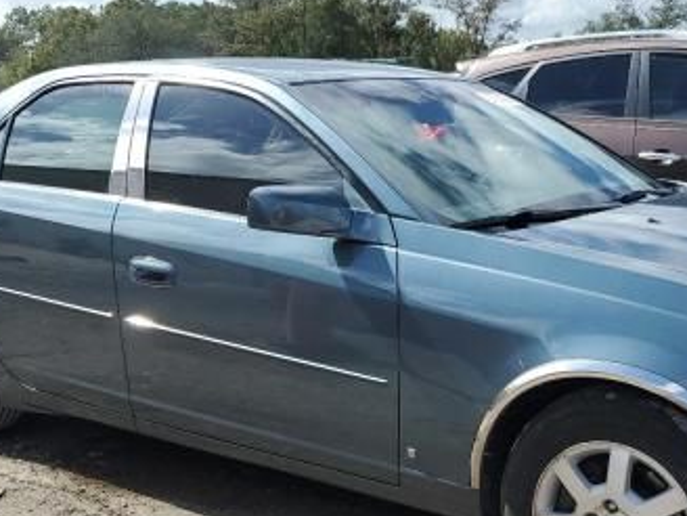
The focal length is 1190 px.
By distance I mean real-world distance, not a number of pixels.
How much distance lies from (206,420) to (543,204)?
54.5 inches

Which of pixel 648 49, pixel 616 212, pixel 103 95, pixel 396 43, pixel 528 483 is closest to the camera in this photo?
pixel 528 483

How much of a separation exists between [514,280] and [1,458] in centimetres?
280

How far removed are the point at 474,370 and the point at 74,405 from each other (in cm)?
195

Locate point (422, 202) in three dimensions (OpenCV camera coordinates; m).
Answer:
(0.25, -0.17, 3.76)

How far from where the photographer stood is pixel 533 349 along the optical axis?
3292 millimetres

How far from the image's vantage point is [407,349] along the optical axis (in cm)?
357

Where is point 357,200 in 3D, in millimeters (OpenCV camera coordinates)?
(45, -182, 3814)

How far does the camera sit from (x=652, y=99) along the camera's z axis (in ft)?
24.5

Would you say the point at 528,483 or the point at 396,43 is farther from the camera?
the point at 396,43

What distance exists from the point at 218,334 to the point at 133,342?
1.49ft

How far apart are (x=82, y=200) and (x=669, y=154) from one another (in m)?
4.07

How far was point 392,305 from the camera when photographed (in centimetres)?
360

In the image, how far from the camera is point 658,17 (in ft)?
163

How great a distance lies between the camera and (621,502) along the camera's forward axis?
10.4 ft

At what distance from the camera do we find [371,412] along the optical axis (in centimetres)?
368

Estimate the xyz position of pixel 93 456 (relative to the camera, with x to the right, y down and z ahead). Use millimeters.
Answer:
(-1079, 860, 5222)

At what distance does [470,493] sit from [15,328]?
2146 millimetres

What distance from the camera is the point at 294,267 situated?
12.6 ft

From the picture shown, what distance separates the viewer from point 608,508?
320cm

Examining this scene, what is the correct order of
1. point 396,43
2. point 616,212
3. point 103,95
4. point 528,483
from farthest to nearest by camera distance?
1. point 396,43
2. point 103,95
3. point 616,212
4. point 528,483

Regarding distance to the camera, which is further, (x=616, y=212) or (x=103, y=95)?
(x=103, y=95)

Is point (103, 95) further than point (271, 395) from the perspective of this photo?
Yes
